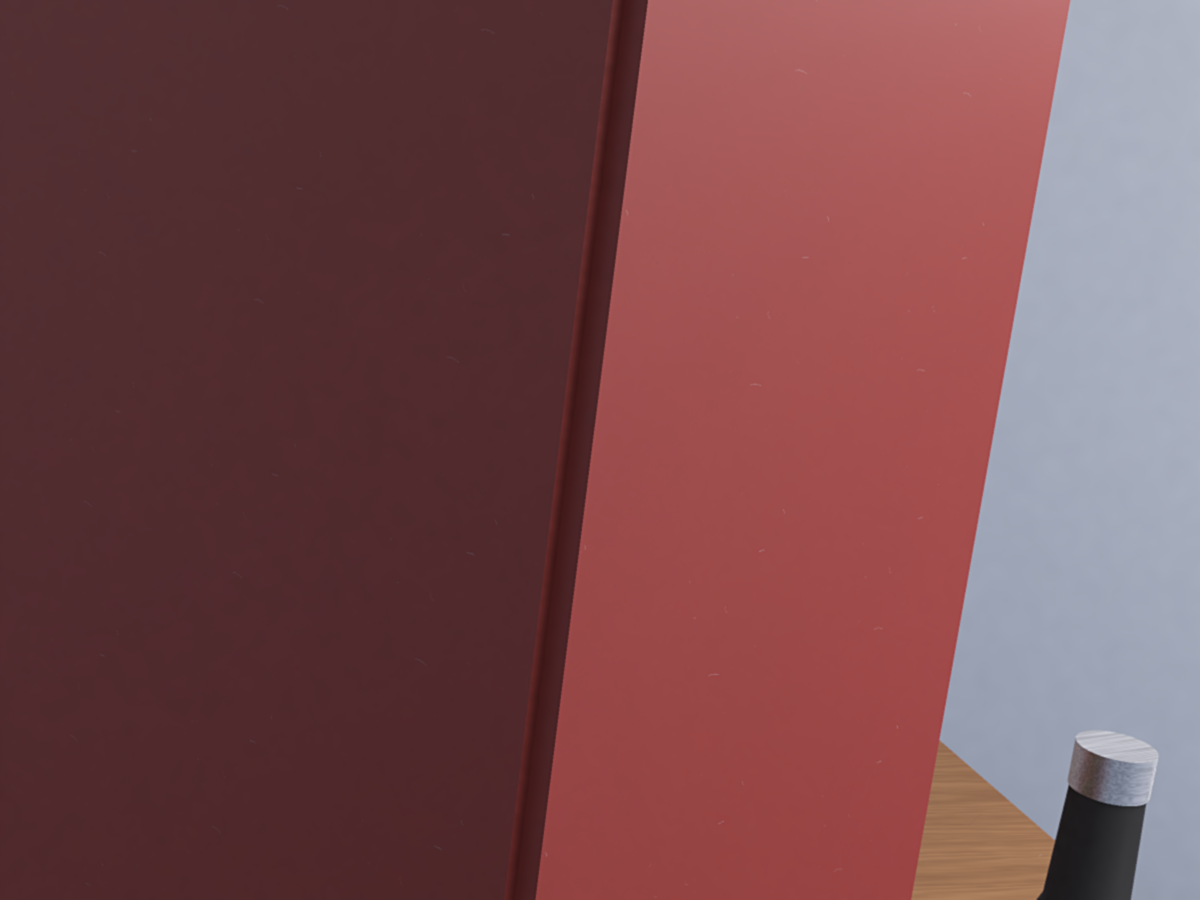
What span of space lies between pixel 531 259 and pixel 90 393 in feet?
0.60

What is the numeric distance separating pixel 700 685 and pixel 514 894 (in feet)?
0.22

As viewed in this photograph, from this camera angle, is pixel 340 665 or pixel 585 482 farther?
pixel 340 665

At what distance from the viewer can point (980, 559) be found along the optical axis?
3.31 meters

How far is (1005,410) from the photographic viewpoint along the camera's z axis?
10.640 feet

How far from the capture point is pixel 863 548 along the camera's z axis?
1.531ft

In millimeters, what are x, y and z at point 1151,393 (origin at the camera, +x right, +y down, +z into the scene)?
(985, -101, 3086)

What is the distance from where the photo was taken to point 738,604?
0.43m

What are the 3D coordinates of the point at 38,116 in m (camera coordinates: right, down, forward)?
(-0.165, -0.098, 0.508)

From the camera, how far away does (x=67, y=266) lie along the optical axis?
1.653 feet

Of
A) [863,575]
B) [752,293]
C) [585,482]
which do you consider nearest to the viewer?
[585,482]

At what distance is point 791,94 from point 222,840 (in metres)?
0.25

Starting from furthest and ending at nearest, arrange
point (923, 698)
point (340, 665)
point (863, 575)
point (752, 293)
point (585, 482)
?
1. point (923, 698)
2. point (863, 575)
3. point (340, 665)
4. point (752, 293)
5. point (585, 482)

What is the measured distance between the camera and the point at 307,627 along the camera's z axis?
0.44 meters

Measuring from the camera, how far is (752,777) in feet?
1.49

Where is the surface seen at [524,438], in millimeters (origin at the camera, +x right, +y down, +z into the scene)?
(-17, -3, 383)

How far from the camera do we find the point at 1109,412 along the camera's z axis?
10.277ft

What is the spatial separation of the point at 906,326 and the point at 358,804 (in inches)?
7.39

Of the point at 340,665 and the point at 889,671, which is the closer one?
the point at 340,665

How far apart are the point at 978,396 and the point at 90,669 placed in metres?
0.27

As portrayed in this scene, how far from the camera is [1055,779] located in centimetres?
327.0

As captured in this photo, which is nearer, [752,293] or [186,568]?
[752,293]

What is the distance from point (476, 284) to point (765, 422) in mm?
80
